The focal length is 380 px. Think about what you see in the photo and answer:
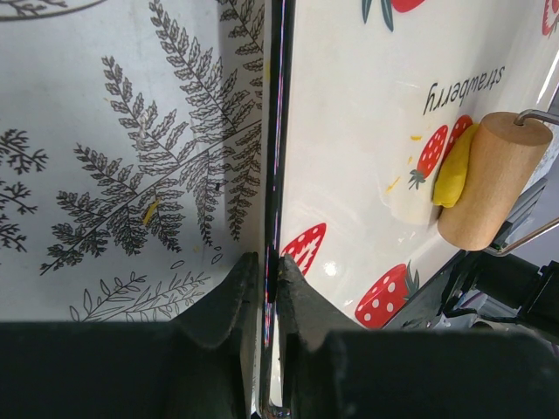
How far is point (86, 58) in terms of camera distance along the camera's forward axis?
78 mm

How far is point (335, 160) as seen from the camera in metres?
0.160

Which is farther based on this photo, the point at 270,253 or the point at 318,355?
the point at 270,253

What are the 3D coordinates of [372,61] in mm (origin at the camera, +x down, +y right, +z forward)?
(-58, 36, 148)

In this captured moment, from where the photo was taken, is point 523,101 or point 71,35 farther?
point 523,101

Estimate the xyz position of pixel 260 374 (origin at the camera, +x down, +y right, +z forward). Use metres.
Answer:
(0.076, -0.009, 0.170)

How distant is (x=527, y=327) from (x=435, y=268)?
0.178 metres

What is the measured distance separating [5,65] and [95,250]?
0.160ft

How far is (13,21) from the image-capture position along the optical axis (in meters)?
0.067

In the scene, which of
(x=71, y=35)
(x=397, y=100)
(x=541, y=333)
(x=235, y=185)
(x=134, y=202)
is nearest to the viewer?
(x=71, y=35)

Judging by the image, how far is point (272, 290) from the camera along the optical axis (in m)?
0.147

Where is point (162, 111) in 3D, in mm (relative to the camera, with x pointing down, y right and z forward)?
(-25, -30, 96)

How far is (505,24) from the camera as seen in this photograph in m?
0.224

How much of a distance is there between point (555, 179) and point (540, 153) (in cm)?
58.0

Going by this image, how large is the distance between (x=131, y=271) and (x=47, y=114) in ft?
0.168

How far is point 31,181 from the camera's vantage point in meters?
0.081

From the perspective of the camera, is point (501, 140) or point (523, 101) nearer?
point (501, 140)

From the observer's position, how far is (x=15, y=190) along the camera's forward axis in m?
0.079

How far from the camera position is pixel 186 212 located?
116mm

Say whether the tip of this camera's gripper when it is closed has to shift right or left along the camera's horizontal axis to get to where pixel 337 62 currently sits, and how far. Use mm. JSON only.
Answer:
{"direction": "right", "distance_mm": 26}

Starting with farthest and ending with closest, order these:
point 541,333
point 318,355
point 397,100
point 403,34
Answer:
1. point 541,333
2. point 397,100
3. point 403,34
4. point 318,355

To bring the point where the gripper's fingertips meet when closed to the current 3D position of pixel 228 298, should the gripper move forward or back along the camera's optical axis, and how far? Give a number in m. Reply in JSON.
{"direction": "back", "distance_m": 0.054}

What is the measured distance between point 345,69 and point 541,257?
2.590 ft

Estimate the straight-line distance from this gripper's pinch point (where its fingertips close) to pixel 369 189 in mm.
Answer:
75

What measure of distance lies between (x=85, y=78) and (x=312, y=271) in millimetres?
135

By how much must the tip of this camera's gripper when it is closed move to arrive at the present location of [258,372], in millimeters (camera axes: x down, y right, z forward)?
(54, -4, 20)

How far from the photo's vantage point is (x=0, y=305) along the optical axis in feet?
0.286
